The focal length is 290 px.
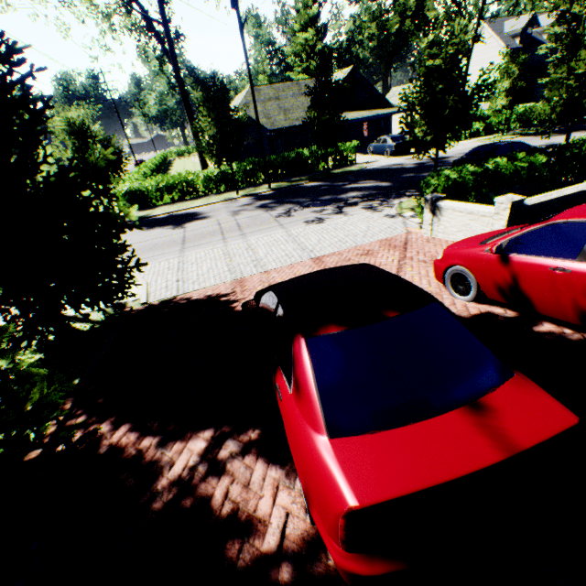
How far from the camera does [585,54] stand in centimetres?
1309

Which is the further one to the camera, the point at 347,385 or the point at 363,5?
the point at 363,5

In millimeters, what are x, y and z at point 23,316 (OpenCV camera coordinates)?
(-5928, 513, 6441)

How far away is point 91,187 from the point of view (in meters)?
6.03

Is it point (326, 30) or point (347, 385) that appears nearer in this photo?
point (347, 385)

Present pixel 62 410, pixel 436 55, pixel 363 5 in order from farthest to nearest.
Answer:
pixel 363 5 → pixel 436 55 → pixel 62 410

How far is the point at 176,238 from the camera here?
14391mm

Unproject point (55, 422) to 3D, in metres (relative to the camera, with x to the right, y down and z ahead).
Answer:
(-3.55, 1.93, 4.38)

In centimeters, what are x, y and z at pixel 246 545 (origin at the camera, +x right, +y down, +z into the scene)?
(-39, 215, 249)

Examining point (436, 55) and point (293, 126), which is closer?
point (436, 55)

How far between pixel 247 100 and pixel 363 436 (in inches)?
1502

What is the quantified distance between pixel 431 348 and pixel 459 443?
71 cm

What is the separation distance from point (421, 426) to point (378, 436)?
284 millimetres

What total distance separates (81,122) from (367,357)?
21.4 metres

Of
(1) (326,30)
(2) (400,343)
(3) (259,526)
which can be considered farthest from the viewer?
(1) (326,30)

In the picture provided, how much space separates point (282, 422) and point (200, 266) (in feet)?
27.1

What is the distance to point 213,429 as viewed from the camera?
12.4 feet

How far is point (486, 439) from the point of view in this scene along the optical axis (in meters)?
1.73

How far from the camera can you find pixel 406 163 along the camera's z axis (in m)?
22.4

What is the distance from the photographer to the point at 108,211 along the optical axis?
7414 mm

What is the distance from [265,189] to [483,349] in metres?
20.9

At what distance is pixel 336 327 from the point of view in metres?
2.49

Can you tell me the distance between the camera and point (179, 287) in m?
9.68
